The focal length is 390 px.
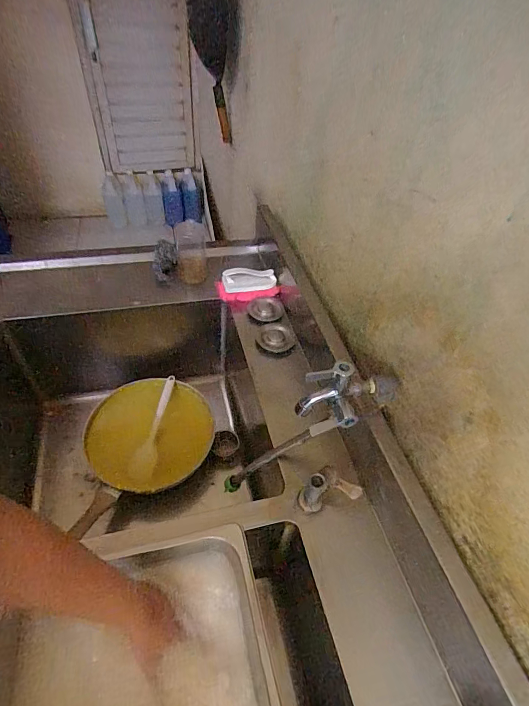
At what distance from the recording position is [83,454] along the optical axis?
0.974m

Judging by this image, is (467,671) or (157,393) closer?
(467,671)

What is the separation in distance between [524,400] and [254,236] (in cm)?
88.2

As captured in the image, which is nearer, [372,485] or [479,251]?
[479,251]

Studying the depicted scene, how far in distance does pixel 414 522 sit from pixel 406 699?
21.9 centimetres

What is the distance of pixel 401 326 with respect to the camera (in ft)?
1.859

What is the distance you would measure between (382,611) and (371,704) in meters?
0.109

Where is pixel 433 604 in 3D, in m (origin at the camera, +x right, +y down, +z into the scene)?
(0.241, 0.357, 0.554)

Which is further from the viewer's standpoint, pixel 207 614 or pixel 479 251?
pixel 207 614

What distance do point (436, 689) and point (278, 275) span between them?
0.791 metres

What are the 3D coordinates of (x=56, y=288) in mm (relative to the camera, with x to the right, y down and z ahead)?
(-536, -166, 1004)

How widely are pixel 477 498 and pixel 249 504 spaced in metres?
0.323

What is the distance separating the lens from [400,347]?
0.577 metres

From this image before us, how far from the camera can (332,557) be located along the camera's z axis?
0.628 meters

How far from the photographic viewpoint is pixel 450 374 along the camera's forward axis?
1.572ft

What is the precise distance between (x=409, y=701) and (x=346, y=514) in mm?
238

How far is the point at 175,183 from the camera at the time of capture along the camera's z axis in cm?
255.2

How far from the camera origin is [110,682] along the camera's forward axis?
0.491m

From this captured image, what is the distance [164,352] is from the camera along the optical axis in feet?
3.698

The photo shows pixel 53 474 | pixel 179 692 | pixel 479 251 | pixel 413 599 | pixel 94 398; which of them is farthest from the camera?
pixel 94 398

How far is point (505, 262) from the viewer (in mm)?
387

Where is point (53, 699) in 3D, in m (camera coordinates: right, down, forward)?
(-0.248, 0.406, 0.458)

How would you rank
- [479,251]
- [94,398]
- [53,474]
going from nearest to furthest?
[479,251] → [53,474] → [94,398]
